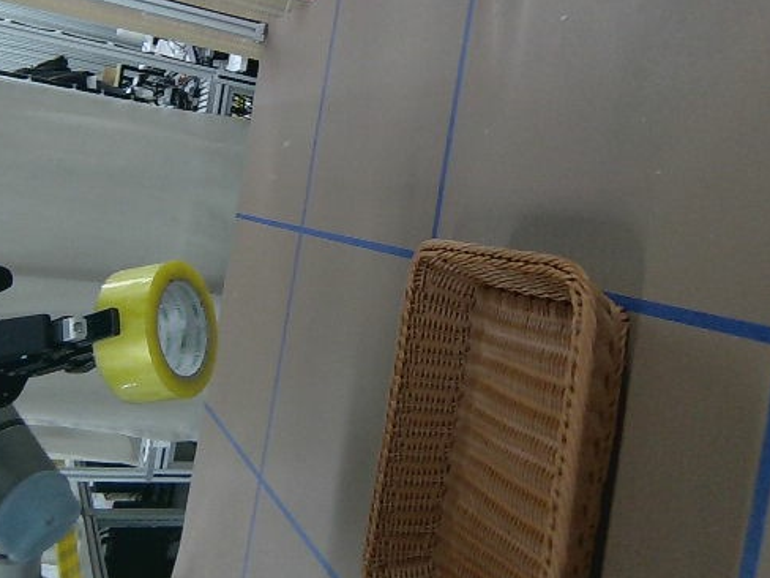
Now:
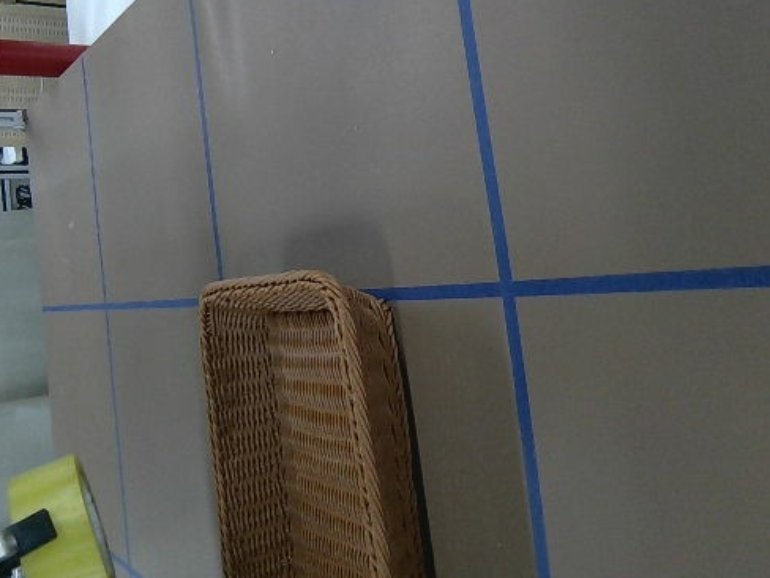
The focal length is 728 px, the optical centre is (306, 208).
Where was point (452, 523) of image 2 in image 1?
[636, 558]
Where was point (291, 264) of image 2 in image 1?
[524, 243]
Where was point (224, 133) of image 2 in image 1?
[479, 92]
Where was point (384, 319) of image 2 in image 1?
[619, 328]
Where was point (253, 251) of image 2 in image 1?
[478, 218]
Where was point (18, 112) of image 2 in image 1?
[261, 25]
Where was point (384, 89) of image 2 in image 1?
[693, 87]
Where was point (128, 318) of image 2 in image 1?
[321, 246]
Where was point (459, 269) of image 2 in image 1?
[732, 302]
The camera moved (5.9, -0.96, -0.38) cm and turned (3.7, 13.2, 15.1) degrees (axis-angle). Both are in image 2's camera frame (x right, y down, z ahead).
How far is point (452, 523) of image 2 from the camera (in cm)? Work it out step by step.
Match in image 1: (636, 558)
Lens distortion: small
Corrected for the turn = (636, 558) rotated by (-3.7, -13.2, -15.1) degrees = (537, 512)
Parallax in x = 537 - 452 = 85 px
Pixels from centre = 537 - 306 = 231 px
Depth = (focal length × move right - pixels from centre × move ahead) / parallax = (728 × 5.9 - 231 × (-0.38)) / 85 = (4295.2 - (-87.78)) / 85 = 4382.98 / 85 = 51.6 cm
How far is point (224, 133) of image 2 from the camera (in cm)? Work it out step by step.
Match in image 1: (479, 92)
Lens distortion: small
Corrected for the turn = (479, 92) rotated by (-3.7, -13.2, -15.1) degrees = (280, 124)
Parallax in x = 280 - 224 = 56 px
Pixels from centre = 280 - 306 = -26 px
Depth = (focal length × move right - pixels from centre × move ahead) / parallax = (728 × 5.9 - (-26) × (-0.38)) / 56 = (4295.2 - 9.88) / 56 = 4285.32 / 56 = 76.5 cm
